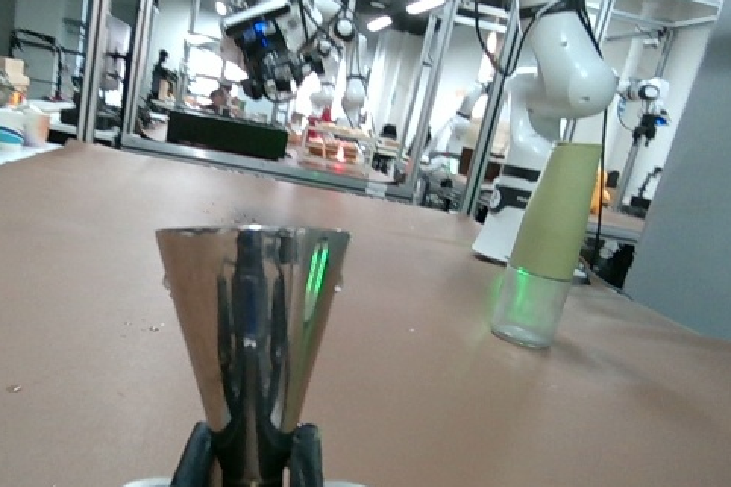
In the frame, the cup relative to the jigger is on the right.
the depth move for the jigger to reach the cup, relative to the camera, is farther
